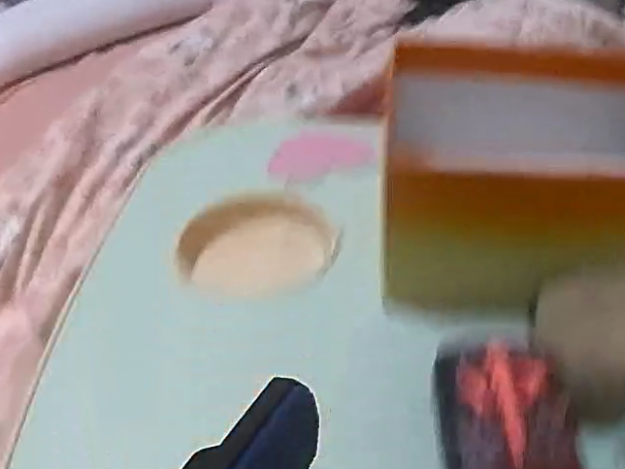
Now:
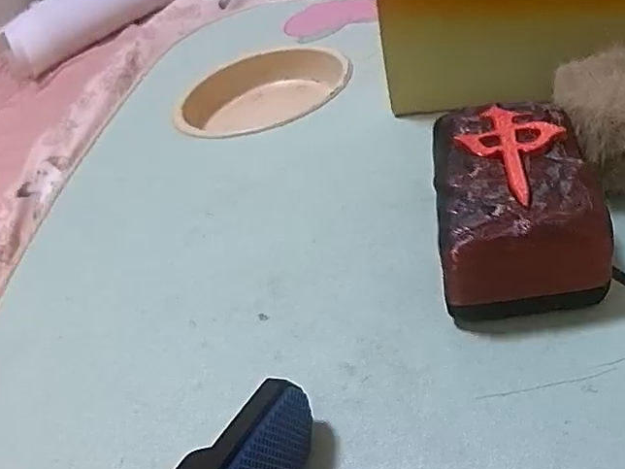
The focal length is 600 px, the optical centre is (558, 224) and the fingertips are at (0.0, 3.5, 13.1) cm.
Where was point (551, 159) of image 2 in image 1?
[540, 412]
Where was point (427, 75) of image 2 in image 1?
[422, 280]
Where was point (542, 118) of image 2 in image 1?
[532, 366]
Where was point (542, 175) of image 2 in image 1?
[532, 433]
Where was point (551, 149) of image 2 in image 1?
[540, 404]
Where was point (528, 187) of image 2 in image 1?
[523, 441]
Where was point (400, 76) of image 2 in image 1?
[398, 281]
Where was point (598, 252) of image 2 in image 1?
out of view
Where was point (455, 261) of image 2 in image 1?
out of view
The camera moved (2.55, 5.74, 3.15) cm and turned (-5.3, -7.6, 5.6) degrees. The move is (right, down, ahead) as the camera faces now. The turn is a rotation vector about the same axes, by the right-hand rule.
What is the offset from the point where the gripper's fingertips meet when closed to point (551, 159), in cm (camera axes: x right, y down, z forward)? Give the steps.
In image 1: (540, 412)
Lens distortion: small
Corrected for the turn = (540, 412) rotated by (5.3, 7.6, -5.6) degrees = (635, 351)
Disparity in y = 351 - 159 = 192 px
Pixels from centre = 351 - 224 = 127 px
Depth = (focal length * move down - pixels from centre * move ahead) / disparity = (600 * 5.74 - 127 * 3.15) / 192 = (3444 - 400.05) / 192 = 3043.95 / 192 = 15.9 cm
Right of the camera = (x - centre x) * depth / focal length = (551 - 558) * 15.9 / 600 = -0.2 cm
Down from the camera = (y - centre y) * depth / focal length = (159 - 224) * 15.9 / 600 = -1.7 cm
Offset = (right, down, depth) - fingertips = (-0.2, -1.7, 15.9) - (0.0, 3.5, 13.1) = (-0.2, -5.2, 2.8) cm
Between the fingers? no
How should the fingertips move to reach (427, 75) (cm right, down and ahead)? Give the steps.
In image 1: (422, 280)
Lens distortion: small
Corrected for the turn = (422, 280) rotated by (5.3, 7.6, -5.6) degrees = (507, 233)
Disparity in y = 233 - 75 = 158 px
Pixels from centre = 233 - 224 = 9 px
Depth = (focal length * move down - pixels from centre * move ahead) / disparity = (600 * 5.74 - 9 * 3.15) / 158 = (3444 - 28.35) / 158 = 3415.65 / 158 = 21.6 cm
Right of the camera: about -4.9 cm
Down from the camera: about -5.6 cm
Offset = (right, down, depth) - fingertips = (-4.9, -5.6, 21.6) - (0.0, 3.5, 13.1) = (-4.9, -9.1, 8.5) cm
Between the fingers? no
